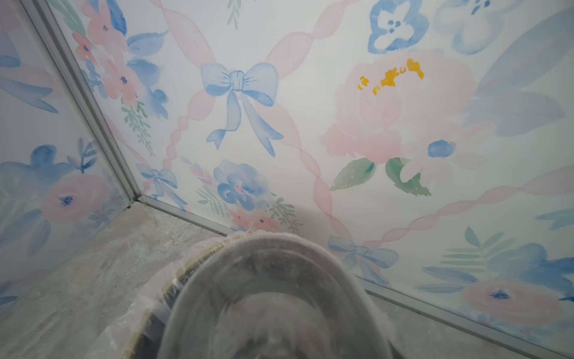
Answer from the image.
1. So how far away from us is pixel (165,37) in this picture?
334 mm
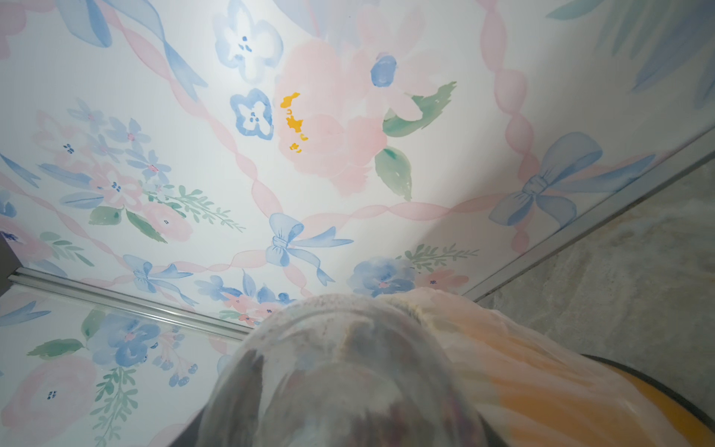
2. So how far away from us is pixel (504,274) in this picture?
428 mm
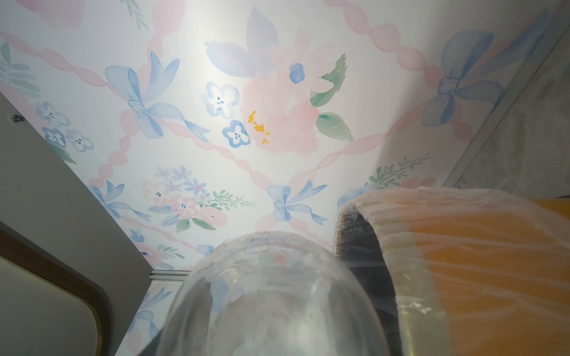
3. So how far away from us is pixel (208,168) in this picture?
517 mm
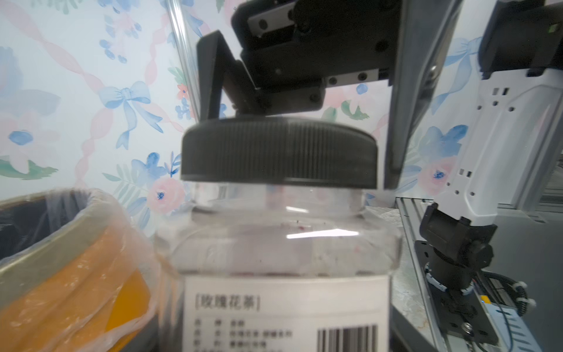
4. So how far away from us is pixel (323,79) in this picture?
126 mm
